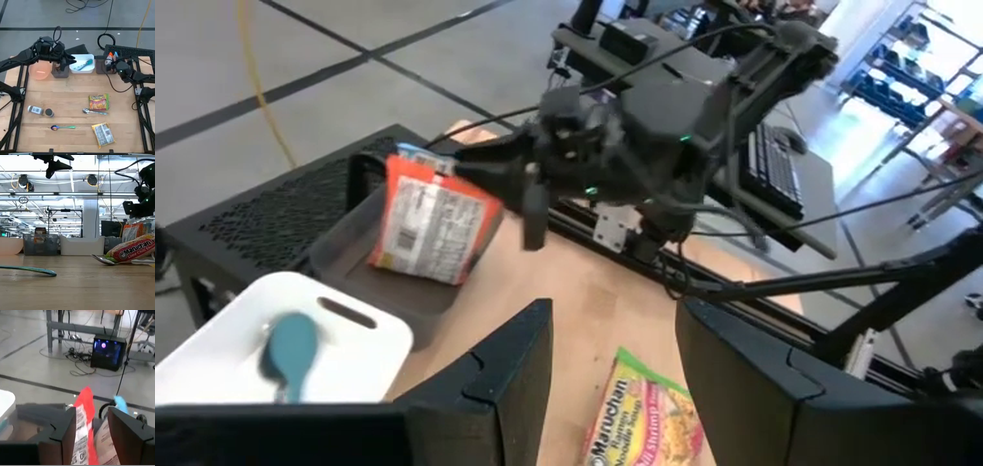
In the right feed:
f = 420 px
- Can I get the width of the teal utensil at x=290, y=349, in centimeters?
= 4.2
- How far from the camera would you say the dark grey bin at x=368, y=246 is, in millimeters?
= 495
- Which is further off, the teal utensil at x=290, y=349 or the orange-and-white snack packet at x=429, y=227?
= orange-and-white snack packet
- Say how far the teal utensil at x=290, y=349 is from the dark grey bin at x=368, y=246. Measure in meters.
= 0.154
